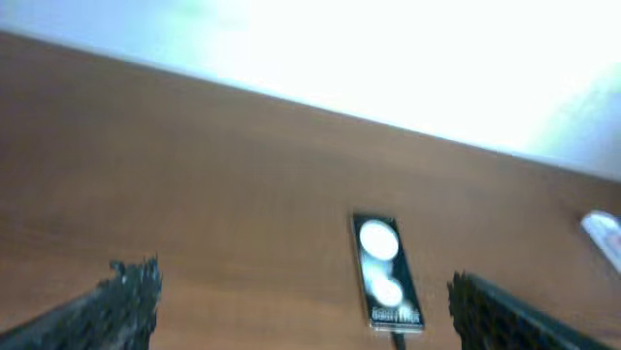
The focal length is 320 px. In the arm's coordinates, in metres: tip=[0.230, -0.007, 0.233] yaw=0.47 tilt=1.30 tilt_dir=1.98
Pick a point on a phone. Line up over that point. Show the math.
Phone: at (386, 274)
Spot straight below the gripper: below the picture
Error right in the picture ~ 0.160 m
Error up in the picture ~ 0.164 m
Picture right, in the arm's axes = (cos(yaw), sin(yaw)) = (cos(0.47), sin(0.47)) = (0.892, 0.453)
Picture up, in the arm's axes = (-sin(yaw), cos(yaw)) = (-0.453, 0.892)
Move = error right * picture right + error up * picture up = 0.160 * (0.892, 0.453) + 0.164 * (-0.453, 0.892) = (0.068, 0.219) m
Goal = tip + move = (0.230, -0.007) + (0.068, 0.219) = (0.298, 0.212) m
Distance to move = sqrt(0.068**2 + 0.219**2) = 0.229 m
Lined up to begin with (within 0.02 m)? 0.229 >= 0.02, so no
